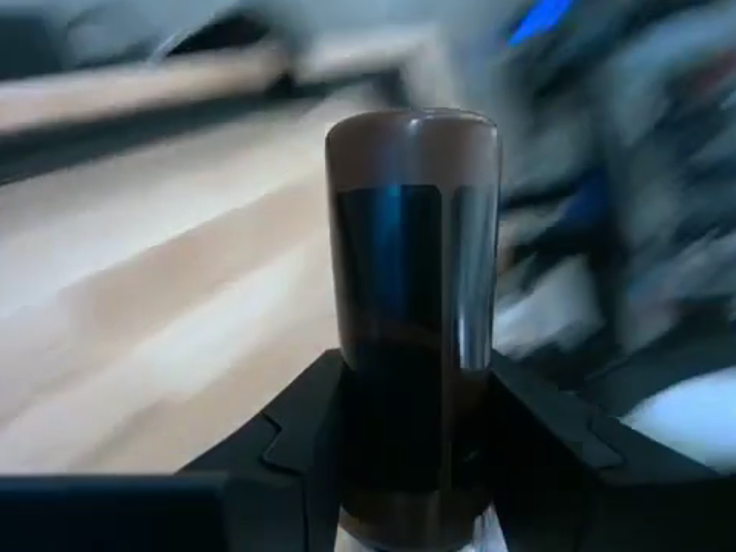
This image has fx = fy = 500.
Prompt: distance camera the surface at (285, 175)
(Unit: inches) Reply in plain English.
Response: The depth is 13.7 inches.

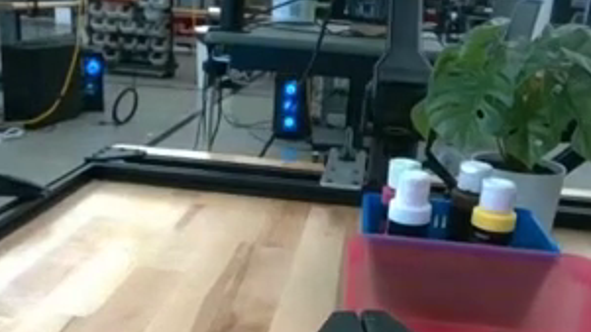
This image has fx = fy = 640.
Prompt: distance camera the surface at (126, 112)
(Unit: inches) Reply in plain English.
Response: The depth is 198.2 inches.

